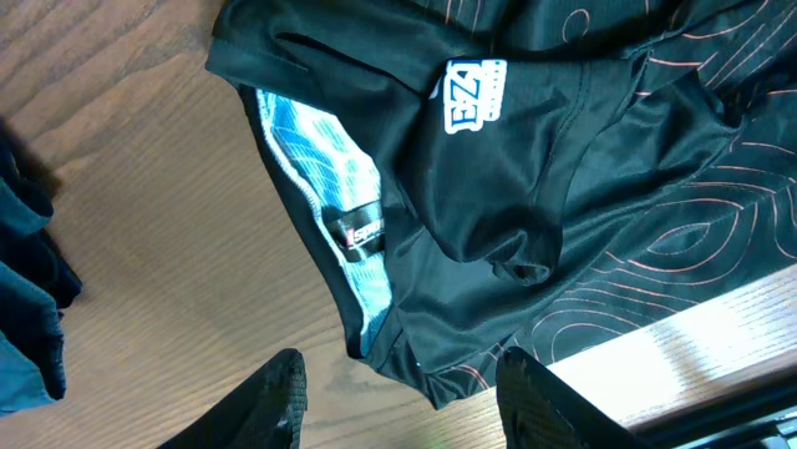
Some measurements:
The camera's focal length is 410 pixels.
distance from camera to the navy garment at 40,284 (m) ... 0.234
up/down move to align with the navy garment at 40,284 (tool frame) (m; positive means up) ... -0.063
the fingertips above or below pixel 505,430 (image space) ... above
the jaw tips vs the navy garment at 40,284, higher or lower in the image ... lower
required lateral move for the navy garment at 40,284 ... left
